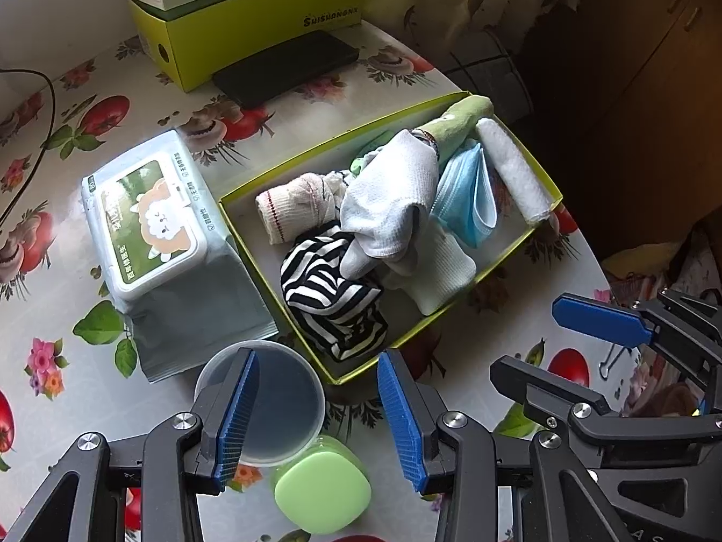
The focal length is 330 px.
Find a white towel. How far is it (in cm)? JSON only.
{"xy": [531, 199], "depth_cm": 22.9}
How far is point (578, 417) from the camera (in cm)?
7.6
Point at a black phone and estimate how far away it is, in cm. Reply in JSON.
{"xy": [280, 68], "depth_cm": 31.5}
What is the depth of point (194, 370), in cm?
22.3
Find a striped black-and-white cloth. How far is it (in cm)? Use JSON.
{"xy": [334, 309], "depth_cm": 18.3}
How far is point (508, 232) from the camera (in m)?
0.27
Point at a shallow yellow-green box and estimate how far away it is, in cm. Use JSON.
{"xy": [190, 46], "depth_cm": 26.1}
